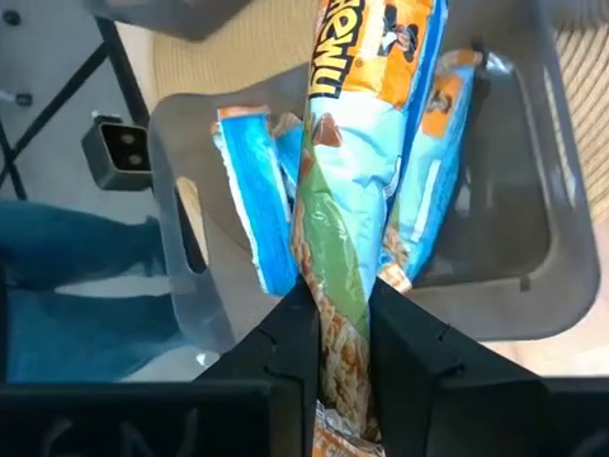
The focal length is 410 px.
Range to the spot at x=32, y=243? 67.1 cm
So how far away from us is the spot at x=28, y=147 in this picture? 196.1 cm
which is nearer, the spot at x=194, y=65 or the held granola bar at x=341, y=165 the held granola bar at x=341, y=165
